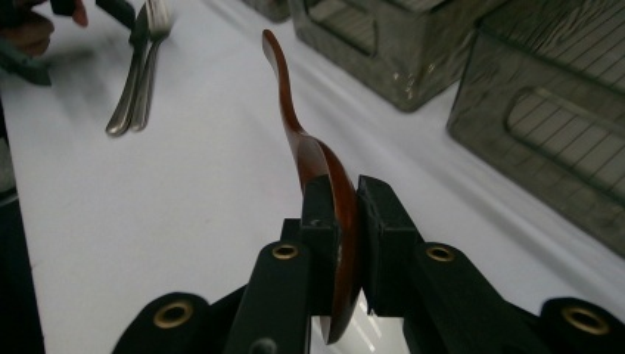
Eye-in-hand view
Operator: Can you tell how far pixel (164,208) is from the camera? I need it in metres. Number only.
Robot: 0.217
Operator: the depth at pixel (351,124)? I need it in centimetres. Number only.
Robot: 23.4
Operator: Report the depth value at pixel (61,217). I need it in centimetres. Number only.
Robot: 22.6
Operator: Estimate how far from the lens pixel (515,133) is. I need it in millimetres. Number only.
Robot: 168
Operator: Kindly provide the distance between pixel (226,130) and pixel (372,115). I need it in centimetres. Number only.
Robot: 11.2
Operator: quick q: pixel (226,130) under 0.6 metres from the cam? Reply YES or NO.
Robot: YES
